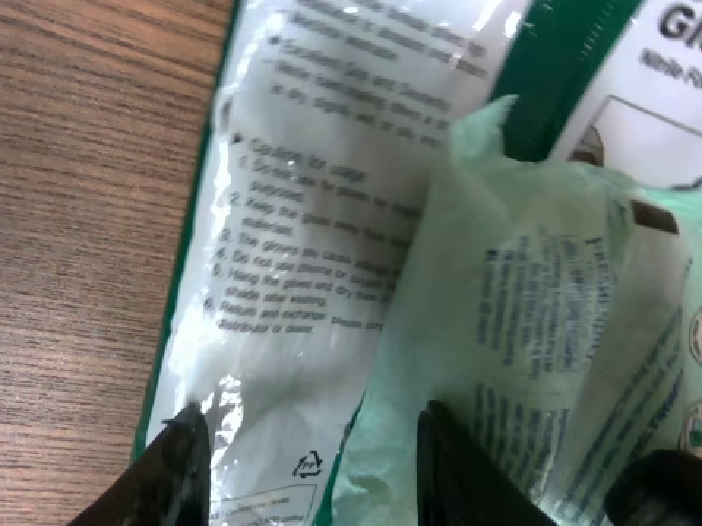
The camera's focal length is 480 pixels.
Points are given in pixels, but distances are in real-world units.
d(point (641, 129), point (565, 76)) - 0.8 inches
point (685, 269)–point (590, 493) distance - 1.9 inches
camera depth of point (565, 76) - 3.9 inches
